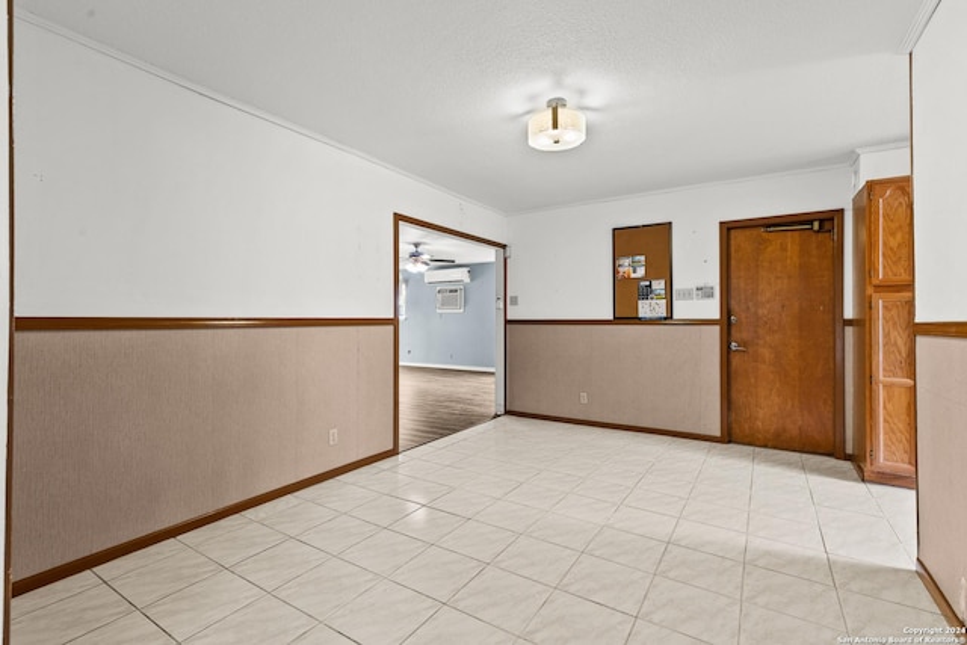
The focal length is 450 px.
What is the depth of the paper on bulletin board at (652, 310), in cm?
465.2
